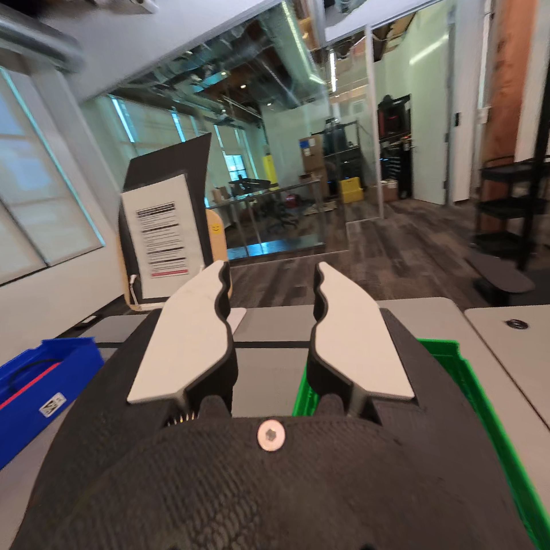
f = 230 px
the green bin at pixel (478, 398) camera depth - 0.27 meters.
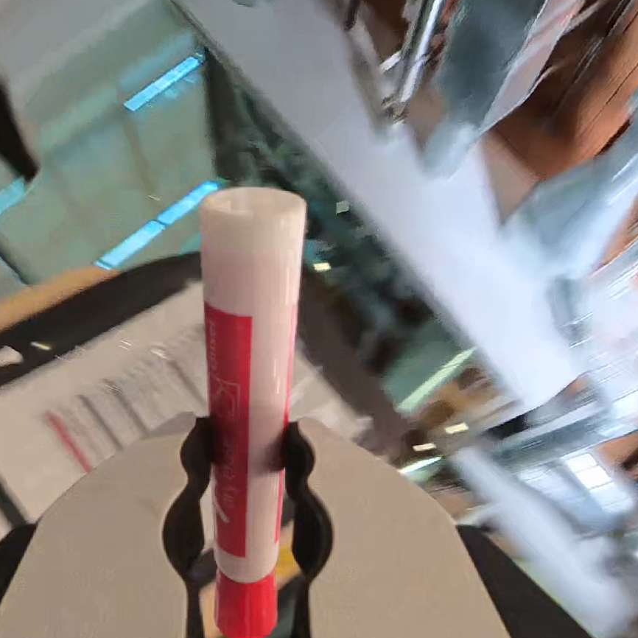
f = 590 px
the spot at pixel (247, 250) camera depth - 0.10 meters.
